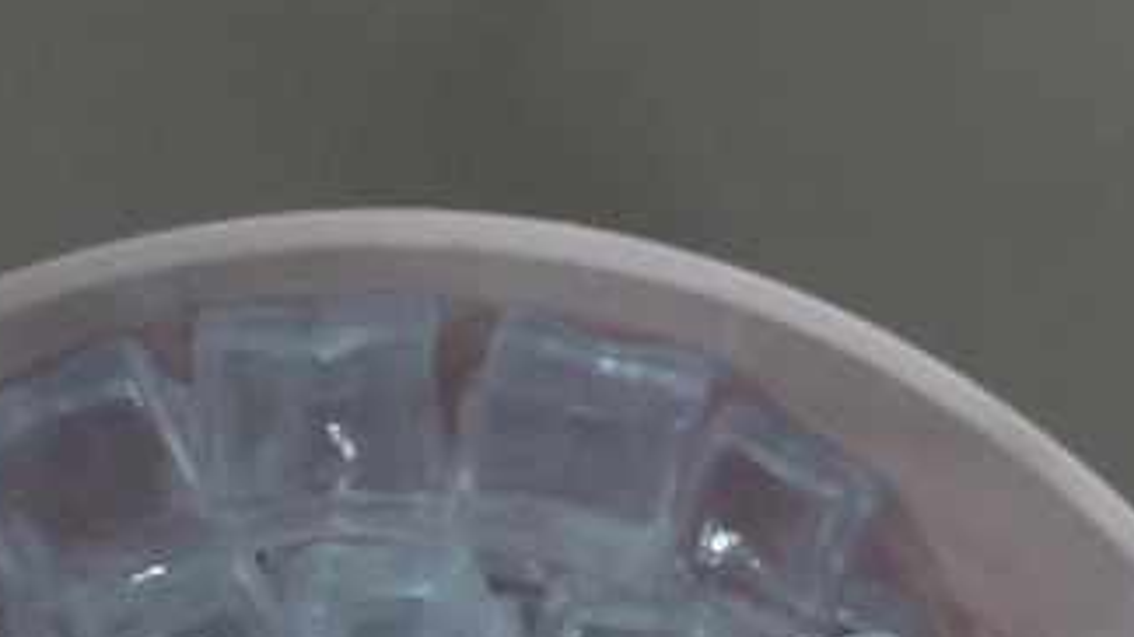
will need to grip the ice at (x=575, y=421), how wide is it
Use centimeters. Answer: 2.3
